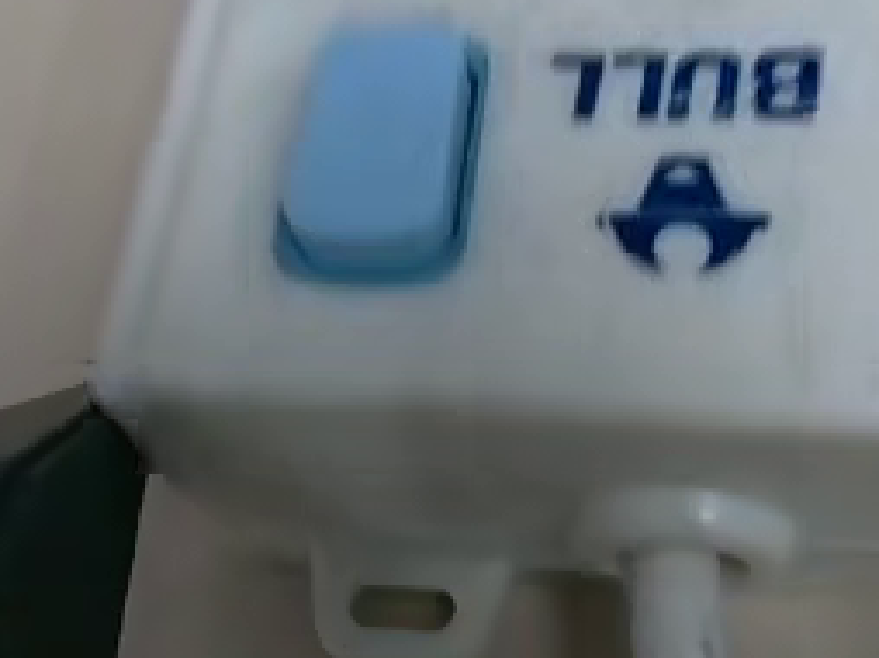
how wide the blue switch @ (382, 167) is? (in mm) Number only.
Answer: 12
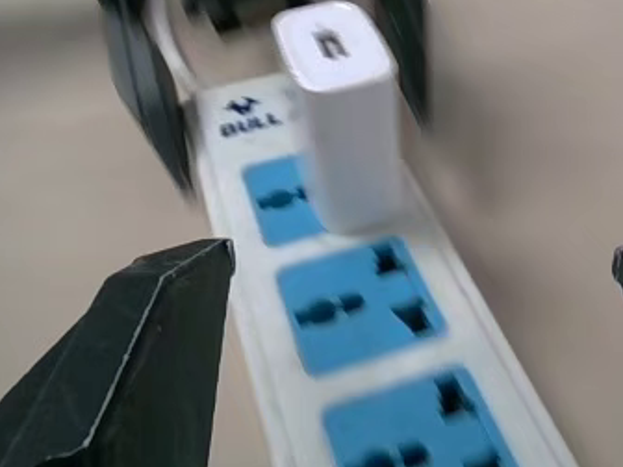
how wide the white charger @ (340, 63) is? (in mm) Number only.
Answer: 25
